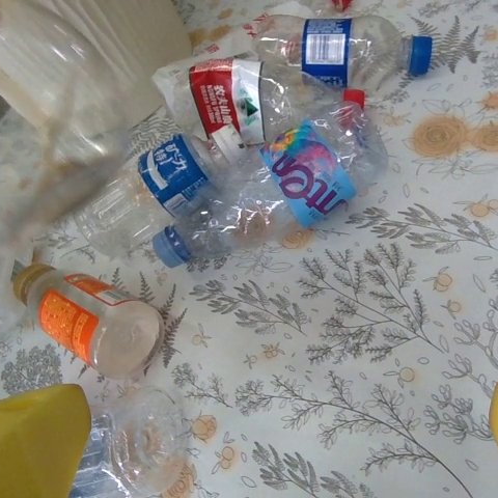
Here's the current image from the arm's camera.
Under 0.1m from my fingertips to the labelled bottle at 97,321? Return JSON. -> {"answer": false}
